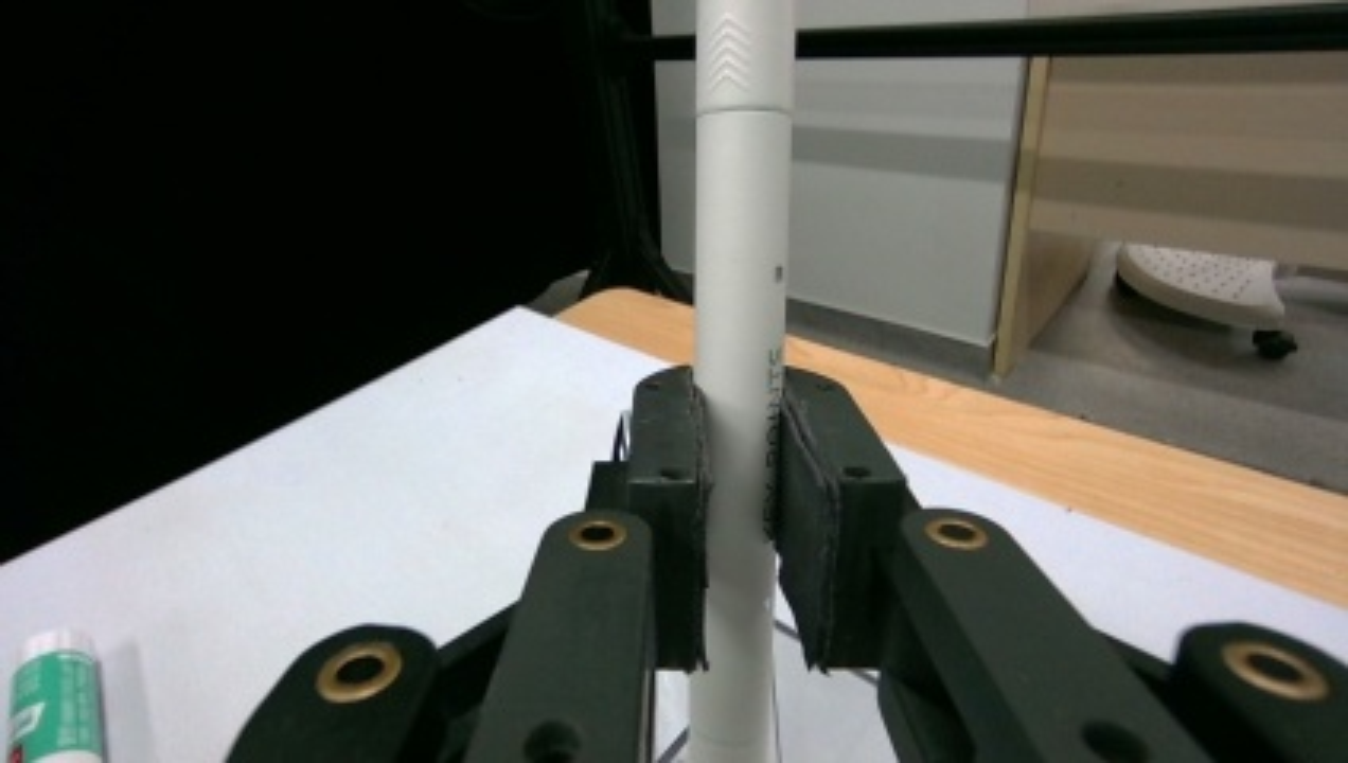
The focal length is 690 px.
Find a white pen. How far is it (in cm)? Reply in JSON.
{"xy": [748, 287], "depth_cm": 9.1}
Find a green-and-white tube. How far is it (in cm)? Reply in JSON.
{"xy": [52, 688], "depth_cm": 25.9}
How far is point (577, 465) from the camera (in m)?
0.370
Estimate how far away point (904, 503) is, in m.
0.076
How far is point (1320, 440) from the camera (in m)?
1.190
